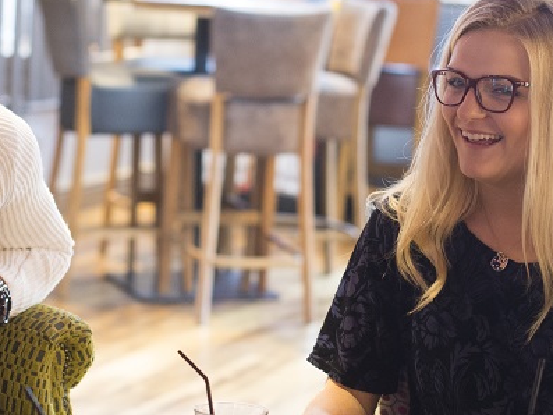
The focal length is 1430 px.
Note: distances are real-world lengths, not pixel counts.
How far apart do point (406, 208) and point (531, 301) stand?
24 centimetres

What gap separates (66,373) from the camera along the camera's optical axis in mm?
2132

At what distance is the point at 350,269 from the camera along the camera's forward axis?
2075 mm

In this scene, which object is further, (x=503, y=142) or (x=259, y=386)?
(x=259, y=386)

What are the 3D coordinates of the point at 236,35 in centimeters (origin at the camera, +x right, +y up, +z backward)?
(-14, 58, -480)

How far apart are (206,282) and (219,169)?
1.53 feet

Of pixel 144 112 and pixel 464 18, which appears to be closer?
pixel 464 18

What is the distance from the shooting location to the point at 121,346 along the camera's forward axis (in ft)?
16.0

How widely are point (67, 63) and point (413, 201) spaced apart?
3.30 m

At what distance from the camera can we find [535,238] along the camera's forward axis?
1923mm

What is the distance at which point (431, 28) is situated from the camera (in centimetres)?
676

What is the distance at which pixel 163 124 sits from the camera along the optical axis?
5.37 m

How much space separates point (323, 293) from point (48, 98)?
6.17 ft

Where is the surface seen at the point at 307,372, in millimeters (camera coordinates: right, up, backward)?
(100, -541, -4666)

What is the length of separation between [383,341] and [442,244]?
16 centimetres

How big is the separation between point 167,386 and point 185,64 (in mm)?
2108

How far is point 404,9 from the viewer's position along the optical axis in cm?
682

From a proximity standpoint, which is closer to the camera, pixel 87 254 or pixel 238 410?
pixel 238 410

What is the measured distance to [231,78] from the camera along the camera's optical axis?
16.0 ft

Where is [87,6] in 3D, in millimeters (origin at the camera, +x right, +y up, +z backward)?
(-687, 729, -5170)

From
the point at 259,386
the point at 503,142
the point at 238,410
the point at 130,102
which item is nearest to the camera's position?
the point at 238,410

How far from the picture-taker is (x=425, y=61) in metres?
6.69

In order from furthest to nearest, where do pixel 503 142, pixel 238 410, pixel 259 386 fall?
pixel 259 386, pixel 503 142, pixel 238 410
